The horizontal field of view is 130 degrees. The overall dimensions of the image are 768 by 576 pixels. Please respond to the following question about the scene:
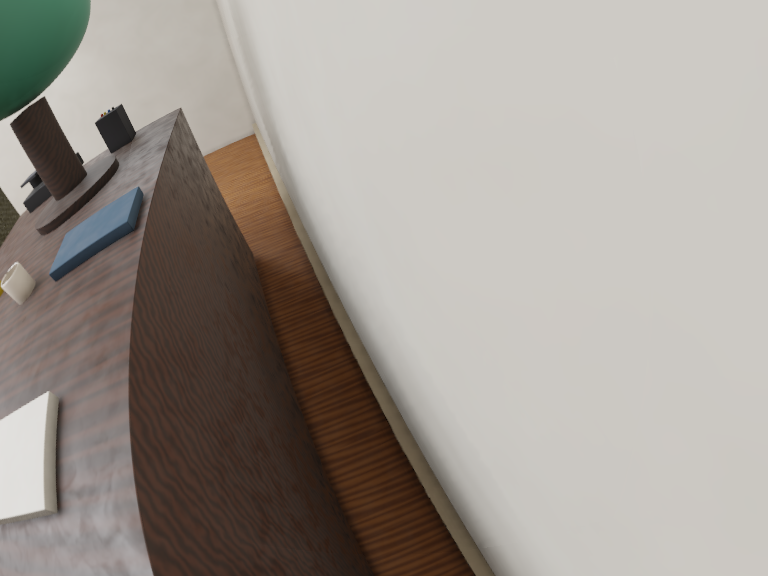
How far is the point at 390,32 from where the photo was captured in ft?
0.343

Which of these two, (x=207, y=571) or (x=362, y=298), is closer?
(x=207, y=571)

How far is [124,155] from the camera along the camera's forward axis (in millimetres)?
743

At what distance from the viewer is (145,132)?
851 millimetres

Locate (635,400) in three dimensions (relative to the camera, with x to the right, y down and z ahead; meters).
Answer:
(0.068, 0.030, 0.071)

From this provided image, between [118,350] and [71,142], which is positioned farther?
[71,142]

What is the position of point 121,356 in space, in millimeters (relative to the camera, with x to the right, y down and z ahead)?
(-278, 72, 279)

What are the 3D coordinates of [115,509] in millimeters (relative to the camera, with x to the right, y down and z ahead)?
(-225, 186, 177)

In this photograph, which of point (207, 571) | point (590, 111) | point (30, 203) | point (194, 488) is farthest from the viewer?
point (30, 203)

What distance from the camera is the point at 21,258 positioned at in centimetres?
51.5

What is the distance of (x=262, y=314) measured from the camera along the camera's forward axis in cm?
114.8

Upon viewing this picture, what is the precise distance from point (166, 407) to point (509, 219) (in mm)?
381

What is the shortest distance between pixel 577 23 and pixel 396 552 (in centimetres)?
101.9

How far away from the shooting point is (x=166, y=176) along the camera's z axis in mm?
608

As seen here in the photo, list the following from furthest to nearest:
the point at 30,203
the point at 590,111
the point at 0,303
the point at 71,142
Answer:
the point at 71,142 → the point at 30,203 → the point at 0,303 → the point at 590,111

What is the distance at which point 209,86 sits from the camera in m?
2.138

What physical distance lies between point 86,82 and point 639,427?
3.226 m

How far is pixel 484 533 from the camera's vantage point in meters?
0.431

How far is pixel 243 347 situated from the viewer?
2.404 ft

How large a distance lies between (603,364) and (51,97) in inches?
131.95

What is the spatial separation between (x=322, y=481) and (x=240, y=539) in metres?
0.555

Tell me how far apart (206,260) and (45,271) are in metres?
0.384

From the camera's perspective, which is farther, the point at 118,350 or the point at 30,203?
the point at 30,203
